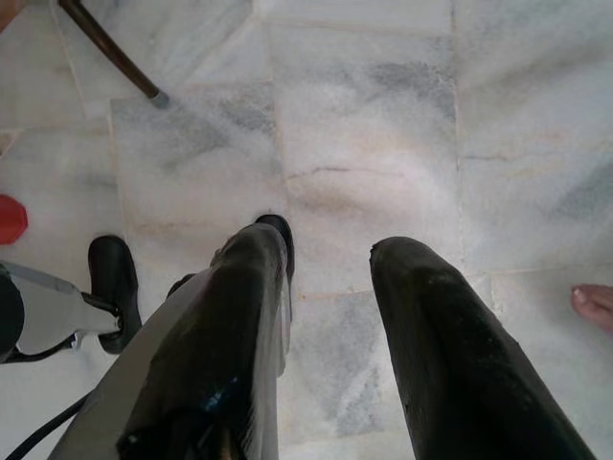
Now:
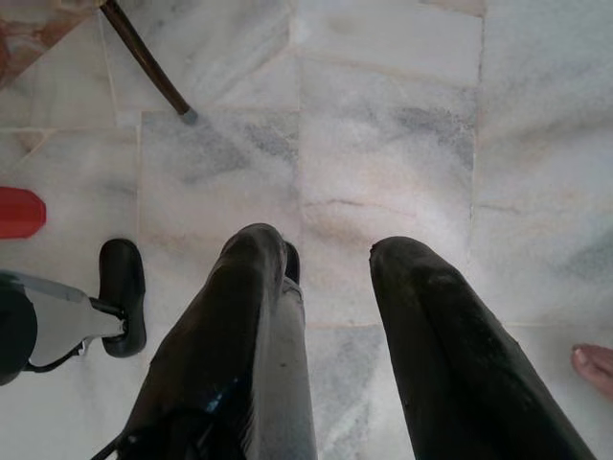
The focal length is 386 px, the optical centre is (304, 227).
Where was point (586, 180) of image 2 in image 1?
[571, 119]
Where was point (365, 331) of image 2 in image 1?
[365, 296]
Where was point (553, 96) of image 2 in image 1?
[530, 35]
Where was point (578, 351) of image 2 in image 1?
[576, 291]
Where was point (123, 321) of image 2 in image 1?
[118, 318]
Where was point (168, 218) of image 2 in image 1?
[152, 206]
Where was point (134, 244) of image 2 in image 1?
[122, 239]
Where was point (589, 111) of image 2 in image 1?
[568, 47]
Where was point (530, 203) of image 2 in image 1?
[516, 149]
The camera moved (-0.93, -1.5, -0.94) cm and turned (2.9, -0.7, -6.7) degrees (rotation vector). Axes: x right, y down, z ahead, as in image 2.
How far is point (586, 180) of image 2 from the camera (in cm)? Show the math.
Match in image 1: (571, 119)
Lens distortion: small
Without the rotation = (571, 119) rotated by (-2.9, 0.7, 6.7) degrees = (585, 171)
Disparity in y = 171 - 180 = -9 px, too small to triangulate
Depth by eye ≈ 62.6 cm
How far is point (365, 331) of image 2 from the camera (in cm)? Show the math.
Match in image 1: (365, 296)
Lens distortion: small
Without the rotation = (365, 296) rotated by (-2.9, 0.7, 6.7) degrees = (361, 324)
Disparity in y = 324 - 331 = -7 px, too small to triangulate
Depth by eye ≈ 64.4 cm
